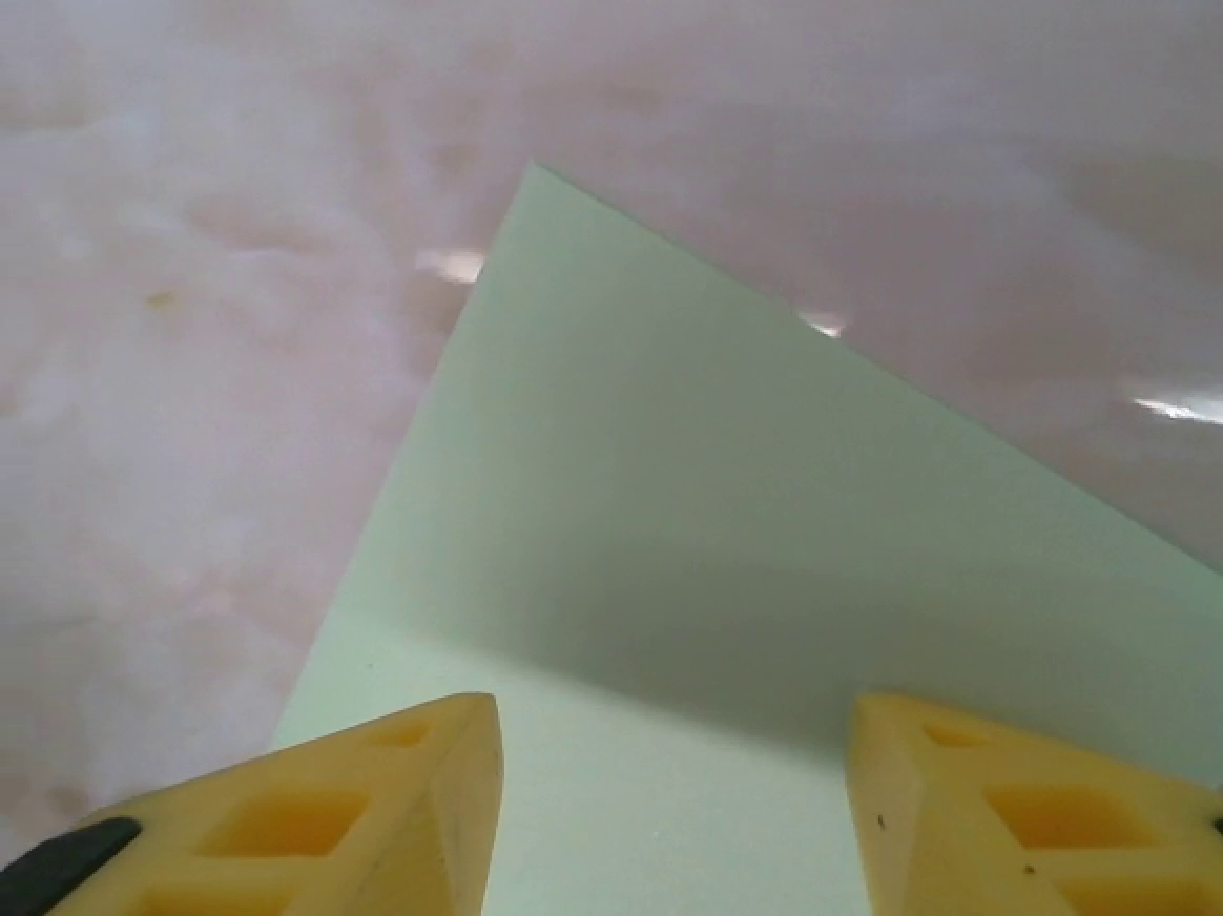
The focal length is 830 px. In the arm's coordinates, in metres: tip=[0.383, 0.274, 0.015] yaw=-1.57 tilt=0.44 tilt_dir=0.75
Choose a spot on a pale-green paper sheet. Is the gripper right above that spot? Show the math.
Pale-green paper sheet: pixel (665, 507)
Where the gripper would land: (692, 710)
Gap right in the image ~ -0.003 m
Gap up in the image ~ 0.025 m
Image right, in the arm's axes = (cos(yaw), sin(yaw)) = (cos(-1.57), sin(-1.57)) = (0.001, -1.000)
Image up, in the arm's axes = (-sin(yaw), cos(yaw)) = (1.000, 0.001)
Move = gap right * image right + gap up * image up = -0.003 * (0.001, -1.000) + 0.025 * (1.000, 0.001) = (0.025, 0.003) m
Goal = tip + move = (0.383, 0.274) + (0.025, 0.003) = (0.408, 0.277) m
Distance to move = sqrt(0.025**2 + 0.003**2) = 0.025 m
Lined up (within 0.02 m)? 0.025 >= 0.02, so no
